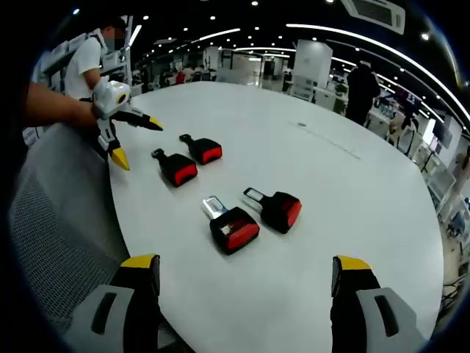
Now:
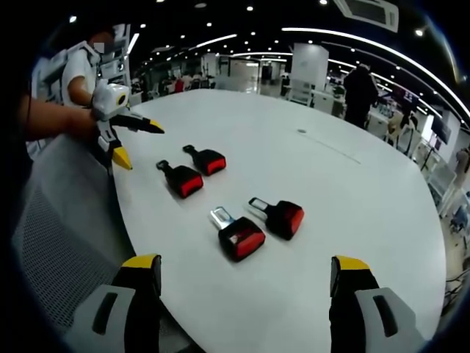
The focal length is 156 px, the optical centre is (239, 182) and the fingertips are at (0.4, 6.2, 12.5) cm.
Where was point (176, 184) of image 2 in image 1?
[170, 173]
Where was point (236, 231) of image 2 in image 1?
[228, 222]
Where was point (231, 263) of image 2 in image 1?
[223, 256]
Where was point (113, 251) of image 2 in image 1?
[106, 241]
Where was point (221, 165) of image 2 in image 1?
[217, 154]
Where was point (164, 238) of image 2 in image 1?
[154, 228]
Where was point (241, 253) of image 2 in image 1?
[234, 245]
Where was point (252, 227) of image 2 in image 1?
[246, 218]
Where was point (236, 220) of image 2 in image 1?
[229, 211]
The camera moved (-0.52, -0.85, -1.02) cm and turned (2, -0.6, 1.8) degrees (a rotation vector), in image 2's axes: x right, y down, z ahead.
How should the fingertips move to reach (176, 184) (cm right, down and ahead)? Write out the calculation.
Match in image 1: (170, 173)
Lens distortion: small
Corrected for the turn = (170, 173) rotated by (-2, 0.6, -1.8) degrees = (172, 181)
Shift in x = 172 - 176 = -4 px, too small to triangulate
Estimated depth ≈ 26.0 cm
Right of the camera ≈ -11.2 cm
Down from the camera ≈ 0.4 cm
From the fingertips = (right, down, depth) - fingertips = (-11.2, 0.4, 26.0) - (0.4, 6.2, 12.5) = (-11.6, -5.8, 13.5) cm
Between the fingers? no
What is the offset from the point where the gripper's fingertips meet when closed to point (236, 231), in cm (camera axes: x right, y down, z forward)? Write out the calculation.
Match in image 1: (228, 222)
Lens distortion: small
Corrected for the turn = (228, 222) rotated by (-2, 0.6, -1.8) degrees = (231, 228)
Shift in x = 231 - 236 = -5 px, too small to triangulate
Estimated depth ≈ 19.6 cm
Right of the camera ≈ -0.5 cm
Down from the camera ≈ 6.3 cm
From the fingertips = (right, down, depth) - fingertips = (-0.5, 6.3, 19.6) - (0.4, 6.2, 12.5) = (-0.9, 0.1, 7.1) cm
Between the fingers? no
